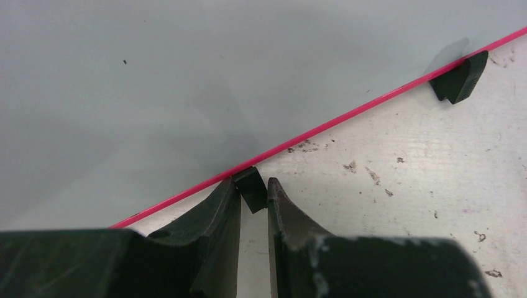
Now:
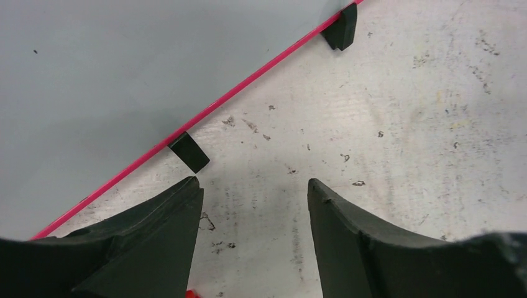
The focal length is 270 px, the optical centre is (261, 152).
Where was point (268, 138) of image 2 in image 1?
[390, 194]
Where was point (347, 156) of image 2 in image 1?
[482, 236]
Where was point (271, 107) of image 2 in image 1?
[400, 159]
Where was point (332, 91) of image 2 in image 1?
[474, 154]
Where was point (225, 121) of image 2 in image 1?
[346, 166]
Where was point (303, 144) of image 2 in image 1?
[430, 210]
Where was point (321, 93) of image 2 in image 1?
[461, 154]
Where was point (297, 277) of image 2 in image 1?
out of view
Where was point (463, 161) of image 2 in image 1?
out of view
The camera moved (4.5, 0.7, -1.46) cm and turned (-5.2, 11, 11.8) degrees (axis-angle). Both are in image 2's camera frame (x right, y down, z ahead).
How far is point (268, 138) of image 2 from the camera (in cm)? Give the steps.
Match in image 1: (390, 194)
Lens distortion: small
With the camera's turn undone = (390, 194) rotated by (5.2, -11, -11.8) degrees = (334, 147)
Parallax in x = 334 - 268 = 66 px
Pixels from centre = 334 - 261 = 73 px
Depth = (focal length * move right - pixels from centre * move ahead) / parallax = (270 * 4.5 - 73 * (-1.46)) / 66 = (1215 - (-106.58)) / 66 = 1321.58 / 66 = 20.0 cm
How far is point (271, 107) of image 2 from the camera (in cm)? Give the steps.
Match in image 1: (400, 159)
Lens distortion: small
With the camera's turn undone = (400, 159) rotated by (5.2, -11, -11.8) degrees = (337, 113)
Parallax in x = 337 - 271 = 66 px
Pixels from centre = 337 - 261 = 76 px
Depth = (focal length * move right - pixels from centre * move ahead) / parallax = (270 * 4.5 - 76 * (-1.46)) / 66 = (1215 - (-110.96)) / 66 = 1325.96 / 66 = 20.1 cm
